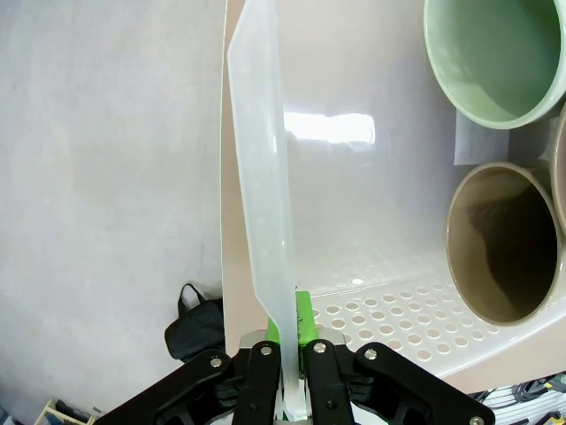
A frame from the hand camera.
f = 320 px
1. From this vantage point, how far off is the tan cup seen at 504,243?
Somewhere near 7.0 inches.
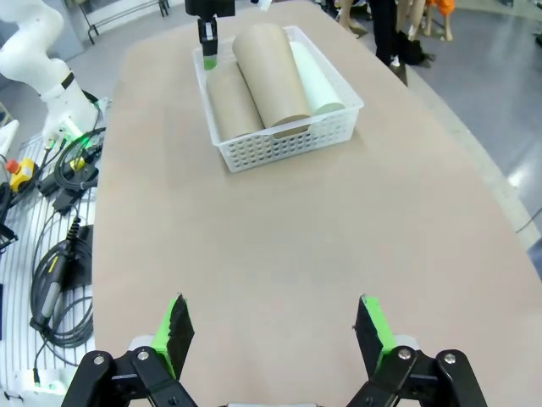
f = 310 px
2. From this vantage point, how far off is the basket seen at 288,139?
Somewhere near 16.0 inches.
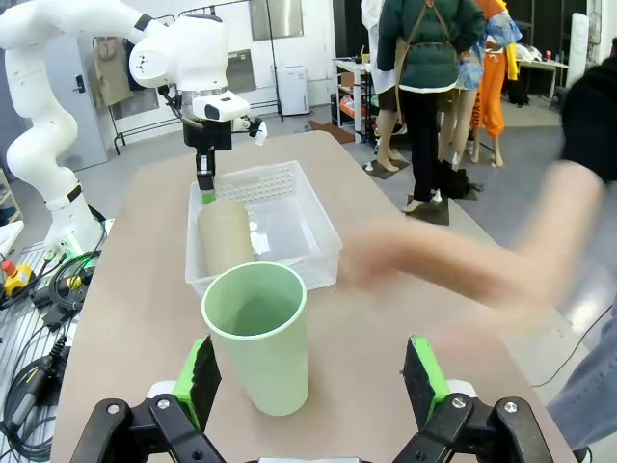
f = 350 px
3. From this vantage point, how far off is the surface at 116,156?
Somewhere near 135.6 inches.
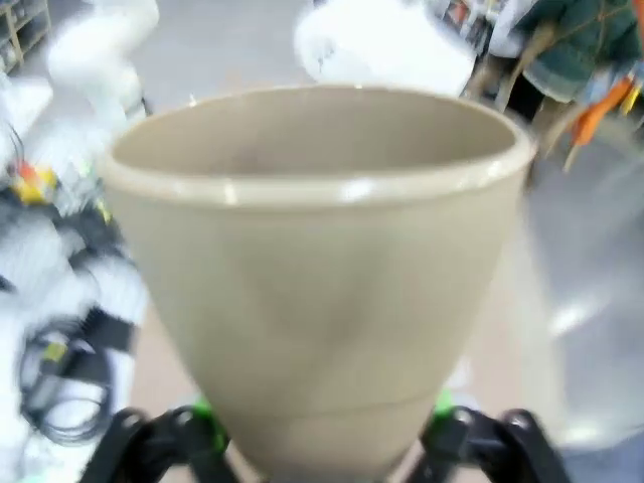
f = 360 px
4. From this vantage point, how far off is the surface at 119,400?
Somewhere near 20.3 inches.
